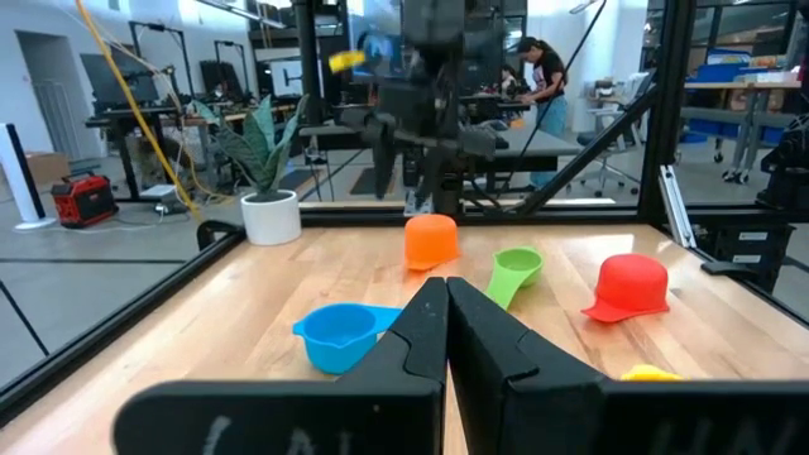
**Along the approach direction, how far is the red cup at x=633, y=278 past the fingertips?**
314 millimeters

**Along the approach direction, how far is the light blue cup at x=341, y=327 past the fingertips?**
258 millimeters

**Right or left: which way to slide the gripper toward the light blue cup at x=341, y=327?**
left

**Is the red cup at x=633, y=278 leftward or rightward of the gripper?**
right

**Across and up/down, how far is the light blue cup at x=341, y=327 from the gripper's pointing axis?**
left: 77 millimeters, down: 177 millimeters

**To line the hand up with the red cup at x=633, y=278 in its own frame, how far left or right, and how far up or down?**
right: 241 millimeters, down: 149 millimeters

